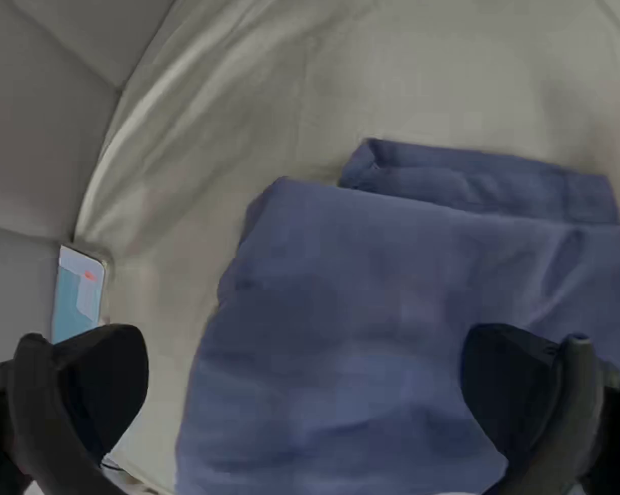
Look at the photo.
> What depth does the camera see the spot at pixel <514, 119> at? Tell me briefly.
Roughly 4.6 inches from the viewpoint.
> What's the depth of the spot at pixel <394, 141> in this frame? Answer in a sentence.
It's about 5.3 inches away.
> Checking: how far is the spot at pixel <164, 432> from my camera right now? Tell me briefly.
Somewhere near 5.9 inches.
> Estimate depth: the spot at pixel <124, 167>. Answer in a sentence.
I'd say 7.2 inches.
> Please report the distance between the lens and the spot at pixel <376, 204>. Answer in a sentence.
The depth is 5.1 inches.
